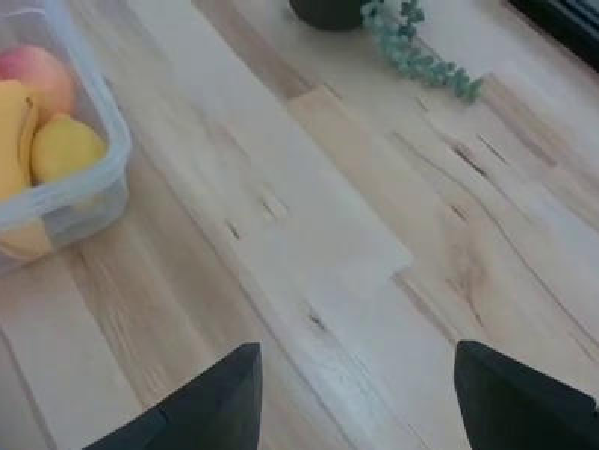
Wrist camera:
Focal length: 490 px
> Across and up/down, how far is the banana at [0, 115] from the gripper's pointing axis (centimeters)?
17.5 cm to the left and 4.5 cm up
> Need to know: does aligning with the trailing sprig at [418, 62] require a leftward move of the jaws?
no
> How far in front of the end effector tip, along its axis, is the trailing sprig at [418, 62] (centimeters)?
roughly 29.8 cm
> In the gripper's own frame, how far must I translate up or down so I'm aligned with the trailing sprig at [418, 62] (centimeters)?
7.6 cm up
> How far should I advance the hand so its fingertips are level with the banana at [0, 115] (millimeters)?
roughly 172 mm
